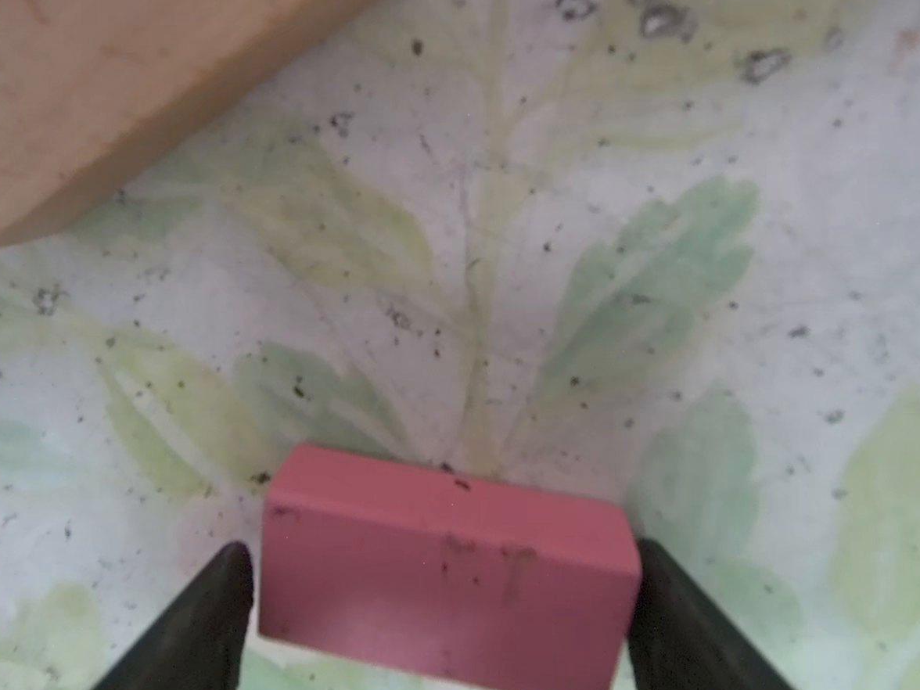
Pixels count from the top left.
The gripper should point straight at the pink bar. How far must it move in each in-plane direction? Answer in a sentence. -> In its own frame, the gripper should go toward the pink bar by 0.0 in to the left and 0.4 in up.
